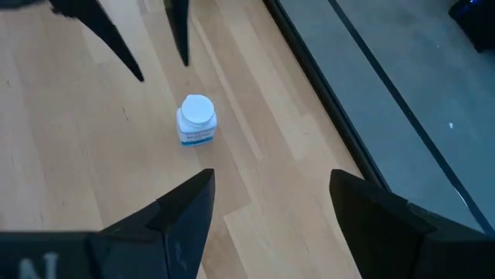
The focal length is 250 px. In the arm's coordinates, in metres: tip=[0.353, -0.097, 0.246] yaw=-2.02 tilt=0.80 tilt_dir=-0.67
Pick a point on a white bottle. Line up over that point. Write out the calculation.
White bottle: at (196, 115)
Where the gripper would land: (215, 226)
Gap right in the image ~ -0.037 m
Gap up in the image ~ 0.119 m
Image right, in the arm's axes = (cos(yaw), sin(yaw)) = (cos(-2.02), sin(-2.02)) = (-0.434, -0.901)
Image up, in the arm's axes = (-sin(yaw), cos(yaw)) = (0.901, -0.434)
Move = gap right * image right + gap up * image up = -0.037 * (-0.434, -0.901) + 0.119 * (0.901, -0.434) = (0.123, -0.018) m
Goal = tip + move = (0.353, -0.097) + (0.123, -0.018) = (0.476, -0.115) m
Length of the move = sqrt(0.123**2 + (-0.018)**2) = 0.124 m
Lined up to begin with (within 0.02 m)? 0.124 >= 0.02, so no
